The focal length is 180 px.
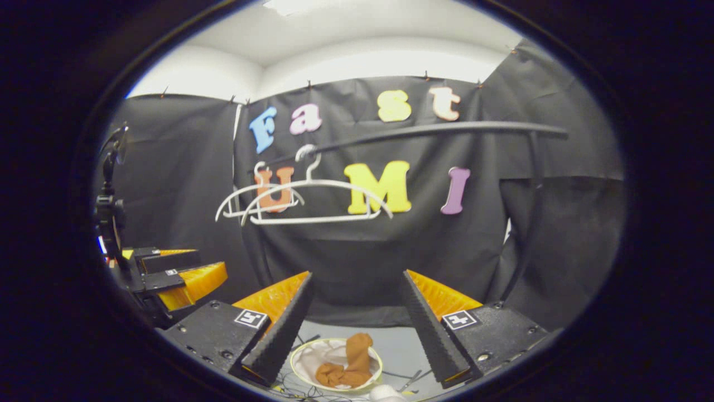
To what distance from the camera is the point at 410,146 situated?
877mm

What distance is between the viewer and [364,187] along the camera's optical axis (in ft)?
2.978

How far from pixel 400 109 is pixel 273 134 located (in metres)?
0.819

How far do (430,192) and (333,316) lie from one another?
3.658 ft

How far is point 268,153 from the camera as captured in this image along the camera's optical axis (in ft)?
3.241

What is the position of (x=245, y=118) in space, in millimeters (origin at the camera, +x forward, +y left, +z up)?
(918, 794, 691)

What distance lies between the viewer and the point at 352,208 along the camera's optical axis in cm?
91.7

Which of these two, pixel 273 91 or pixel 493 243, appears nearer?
pixel 493 243

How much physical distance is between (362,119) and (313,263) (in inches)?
39.08

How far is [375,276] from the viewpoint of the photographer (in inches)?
37.72

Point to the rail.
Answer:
(435, 131)

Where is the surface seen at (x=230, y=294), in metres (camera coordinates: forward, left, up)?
(0.820, 0.863, -0.685)

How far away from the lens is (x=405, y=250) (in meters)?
0.915

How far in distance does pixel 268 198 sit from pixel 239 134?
56.2 centimetres

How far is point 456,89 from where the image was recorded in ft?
2.617

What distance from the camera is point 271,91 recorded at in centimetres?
100.1
